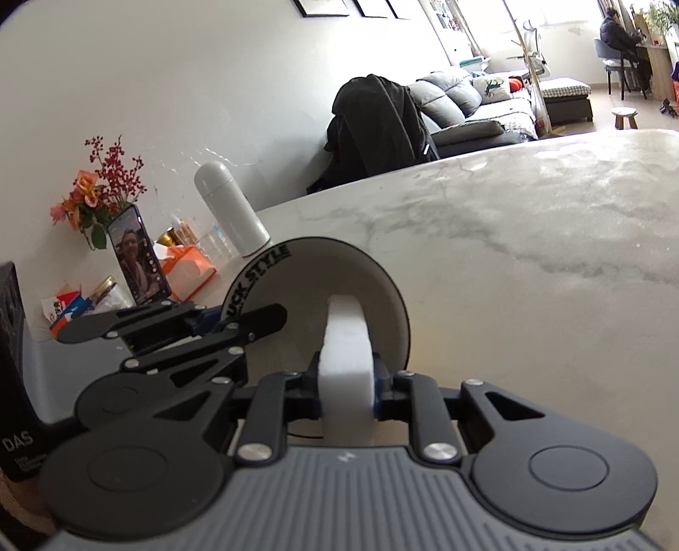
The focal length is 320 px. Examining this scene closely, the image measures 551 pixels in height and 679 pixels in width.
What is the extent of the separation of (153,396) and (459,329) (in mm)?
192

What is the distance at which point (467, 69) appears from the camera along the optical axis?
3.016 m

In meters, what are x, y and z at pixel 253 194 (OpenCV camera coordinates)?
(-0.357, -0.326, 1.097)

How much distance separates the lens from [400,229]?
0.372 metres

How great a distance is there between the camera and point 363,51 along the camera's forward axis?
1.671 metres

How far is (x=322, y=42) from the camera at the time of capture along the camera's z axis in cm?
137.5

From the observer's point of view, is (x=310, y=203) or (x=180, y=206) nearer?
(x=310, y=203)

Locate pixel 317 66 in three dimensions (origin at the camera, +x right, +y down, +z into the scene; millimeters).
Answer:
(-169, -1115, 1346)

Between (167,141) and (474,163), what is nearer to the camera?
(474,163)

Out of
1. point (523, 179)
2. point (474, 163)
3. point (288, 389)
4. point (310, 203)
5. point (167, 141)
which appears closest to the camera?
point (288, 389)

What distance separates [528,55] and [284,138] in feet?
7.494

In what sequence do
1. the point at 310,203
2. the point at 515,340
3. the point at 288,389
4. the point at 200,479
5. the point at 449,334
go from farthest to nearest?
the point at 310,203
the point at 449,334
the point at 515,340
the point at 288,389
the point at 200,479

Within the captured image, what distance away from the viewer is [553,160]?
0.334 m

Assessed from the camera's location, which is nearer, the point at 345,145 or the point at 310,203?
the point at 310,203

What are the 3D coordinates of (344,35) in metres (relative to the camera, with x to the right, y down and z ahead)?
(-0.033, -1.535, 1.518)

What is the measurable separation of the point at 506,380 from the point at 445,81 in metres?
2.889

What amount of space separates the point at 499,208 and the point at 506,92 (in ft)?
9.470

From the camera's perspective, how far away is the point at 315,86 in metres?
1.342

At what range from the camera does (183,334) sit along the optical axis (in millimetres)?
181

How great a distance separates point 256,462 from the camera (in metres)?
0.052

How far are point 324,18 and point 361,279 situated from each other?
1.978m

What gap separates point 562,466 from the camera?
0.045 m
